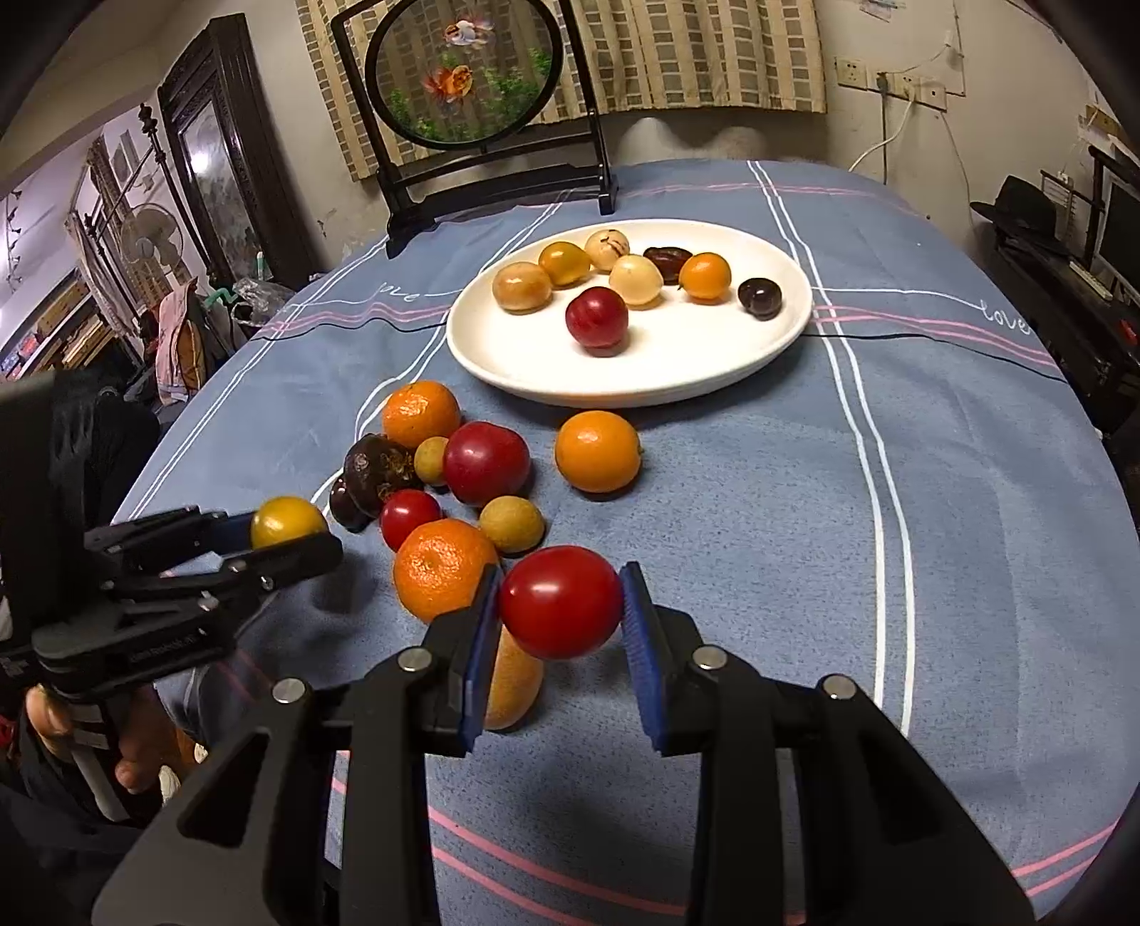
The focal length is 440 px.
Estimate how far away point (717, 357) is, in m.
0.248
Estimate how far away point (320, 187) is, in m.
1.237
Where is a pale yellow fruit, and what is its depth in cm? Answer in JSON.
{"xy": [516, 679], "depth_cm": 12.9}
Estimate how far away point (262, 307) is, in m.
1.089
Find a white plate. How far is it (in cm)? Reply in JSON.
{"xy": [686, 348], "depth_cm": 26.0}
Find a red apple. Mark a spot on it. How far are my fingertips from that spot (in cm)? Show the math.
Where the fingertips would meet: at (568, 586), depth: about 12.9 cm
Red apple: at (484, 458), depth: about 19.4 cm
Ahead = object depth - fingertip depth = 19.4 - 12.9 = 6.5 cm
Right of the fingertips: about -3.7 cm
Down from the fingertips: about -4.0 cm
Straight-line distance = sqrt(ahead^2 + right^2 + down^2) = sqrt(6.5^2 + (-3.7)^2 + (-4.0)^2) = 8.5 cm
